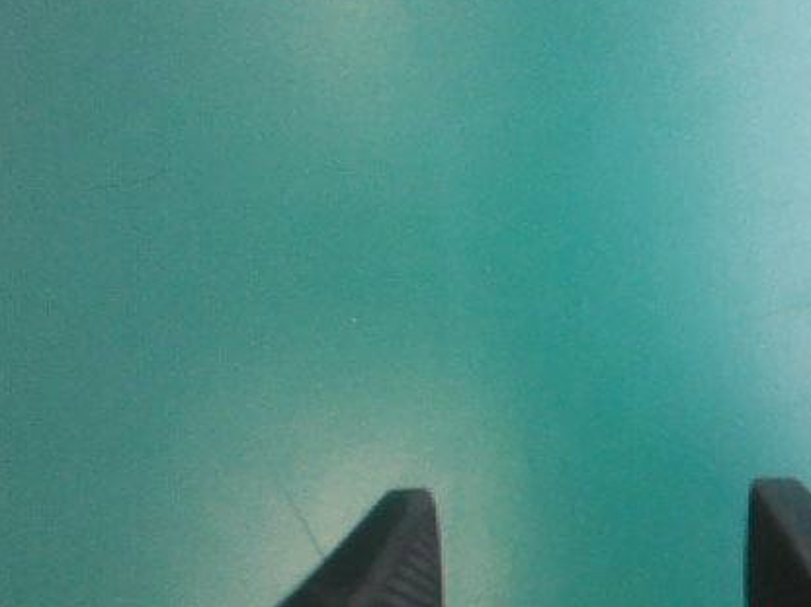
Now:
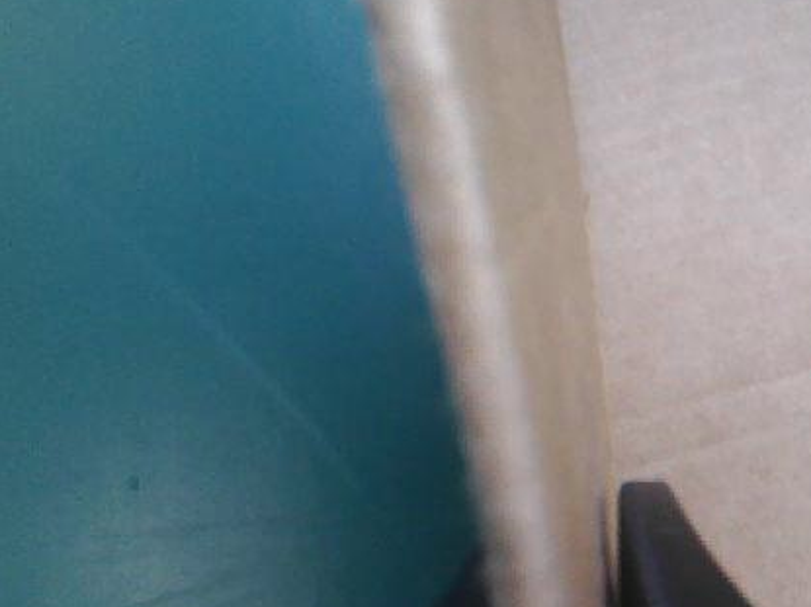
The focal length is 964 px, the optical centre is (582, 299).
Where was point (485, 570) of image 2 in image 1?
on the gripper
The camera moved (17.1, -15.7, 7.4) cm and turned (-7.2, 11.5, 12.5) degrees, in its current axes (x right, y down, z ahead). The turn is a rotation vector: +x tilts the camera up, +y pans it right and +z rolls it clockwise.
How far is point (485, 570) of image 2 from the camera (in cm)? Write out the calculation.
Match in image 1: it moves with the camera, so can't triangulate
Estimated depth ≈ 9.4 cm
